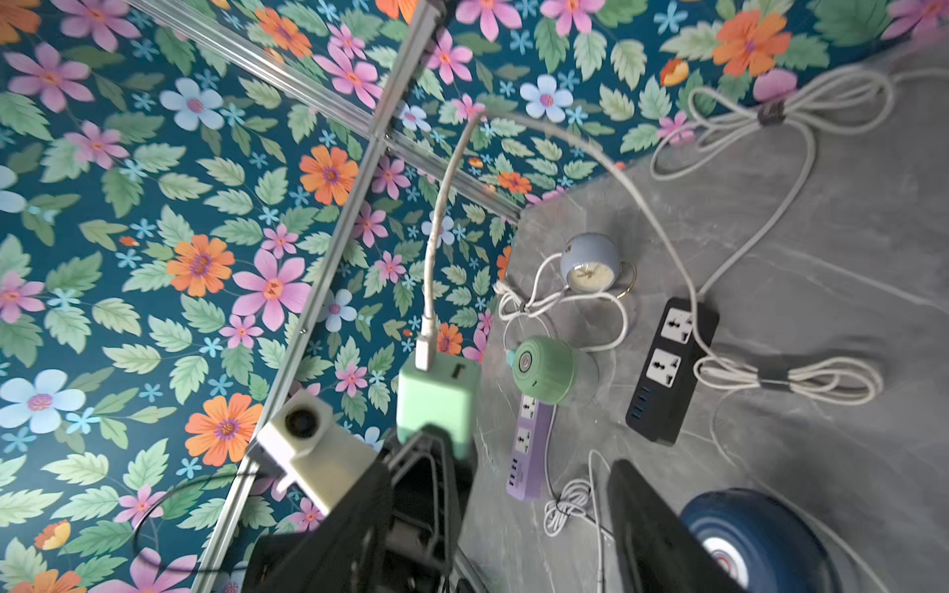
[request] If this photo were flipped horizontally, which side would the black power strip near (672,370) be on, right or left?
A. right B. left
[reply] B
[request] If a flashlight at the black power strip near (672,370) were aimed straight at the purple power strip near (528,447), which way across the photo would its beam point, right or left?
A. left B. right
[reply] A
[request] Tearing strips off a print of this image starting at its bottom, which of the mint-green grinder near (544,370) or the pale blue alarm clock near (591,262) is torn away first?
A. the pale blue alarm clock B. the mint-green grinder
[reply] B
